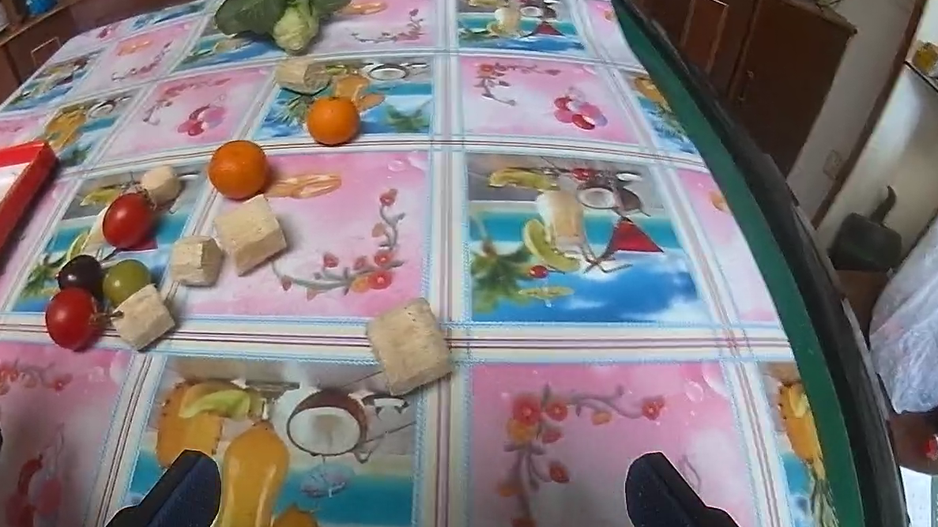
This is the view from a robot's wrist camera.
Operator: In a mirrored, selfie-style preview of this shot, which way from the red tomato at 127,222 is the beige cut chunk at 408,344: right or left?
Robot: left
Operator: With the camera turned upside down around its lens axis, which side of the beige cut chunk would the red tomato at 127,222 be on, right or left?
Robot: right
